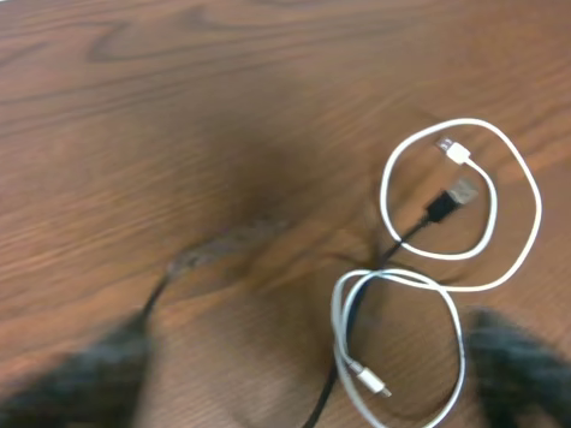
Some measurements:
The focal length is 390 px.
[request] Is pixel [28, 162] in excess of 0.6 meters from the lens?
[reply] no
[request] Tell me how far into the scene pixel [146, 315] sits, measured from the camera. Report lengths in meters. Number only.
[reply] 0.274
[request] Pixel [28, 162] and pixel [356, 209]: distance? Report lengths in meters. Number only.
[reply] 0.264
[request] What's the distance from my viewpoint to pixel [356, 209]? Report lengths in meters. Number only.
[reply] 0.316
